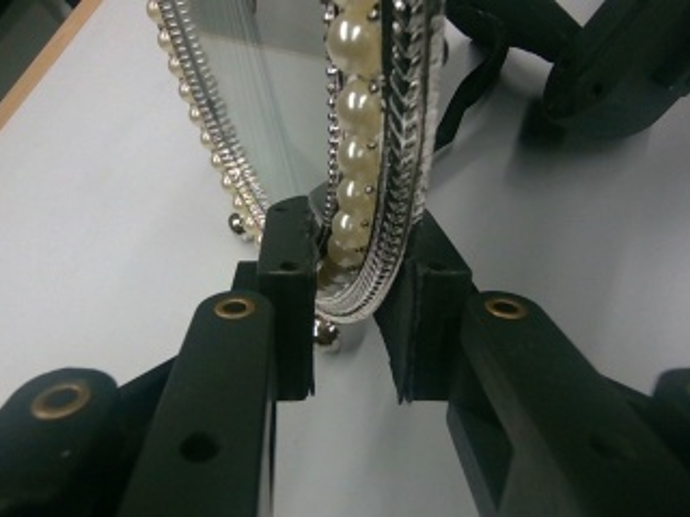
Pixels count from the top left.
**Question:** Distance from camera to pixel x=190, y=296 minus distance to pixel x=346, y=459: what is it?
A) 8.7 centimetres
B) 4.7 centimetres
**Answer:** B

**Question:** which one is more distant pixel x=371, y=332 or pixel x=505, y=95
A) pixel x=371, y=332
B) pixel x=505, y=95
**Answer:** B

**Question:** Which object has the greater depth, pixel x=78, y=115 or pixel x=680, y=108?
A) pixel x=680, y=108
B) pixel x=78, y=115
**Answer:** B

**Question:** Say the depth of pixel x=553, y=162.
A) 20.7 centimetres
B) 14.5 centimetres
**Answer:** B

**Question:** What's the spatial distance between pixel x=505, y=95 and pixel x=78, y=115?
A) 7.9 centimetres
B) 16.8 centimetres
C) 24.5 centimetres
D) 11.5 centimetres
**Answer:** C

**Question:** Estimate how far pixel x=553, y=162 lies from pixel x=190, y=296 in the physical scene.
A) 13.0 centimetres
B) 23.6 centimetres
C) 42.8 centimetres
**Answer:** A

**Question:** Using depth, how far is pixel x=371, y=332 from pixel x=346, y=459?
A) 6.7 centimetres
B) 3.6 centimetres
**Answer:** B

